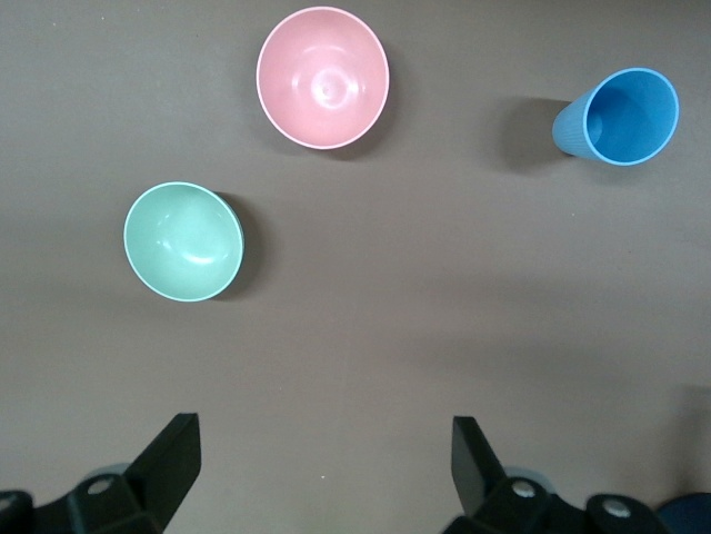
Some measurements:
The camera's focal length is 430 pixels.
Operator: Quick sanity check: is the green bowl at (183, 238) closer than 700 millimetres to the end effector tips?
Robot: yes
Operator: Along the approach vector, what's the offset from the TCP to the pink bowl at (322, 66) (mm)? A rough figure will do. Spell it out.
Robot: three hundred thirty-five millimetres
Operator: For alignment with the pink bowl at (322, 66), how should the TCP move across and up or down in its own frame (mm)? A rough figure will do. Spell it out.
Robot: twenty-five millimetres left, two hundred forty-four millimetres up
